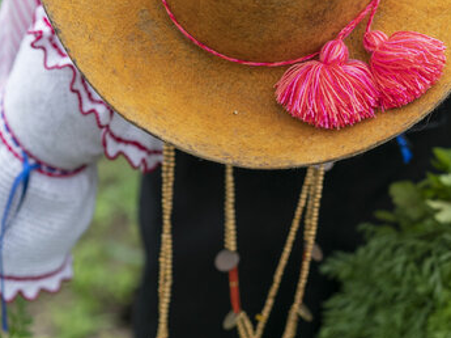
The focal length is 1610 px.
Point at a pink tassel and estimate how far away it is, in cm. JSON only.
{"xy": [328, 88], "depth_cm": 122.7}
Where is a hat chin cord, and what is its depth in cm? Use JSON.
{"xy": [334, 66], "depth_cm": 123.4}
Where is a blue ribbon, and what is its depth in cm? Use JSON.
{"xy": [0, 237], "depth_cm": 147.5}
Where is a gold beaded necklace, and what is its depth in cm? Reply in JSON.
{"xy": [238, 315], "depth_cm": 157.4}
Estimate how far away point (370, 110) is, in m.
1.248
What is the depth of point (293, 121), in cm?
125.4
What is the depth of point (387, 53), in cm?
124.3
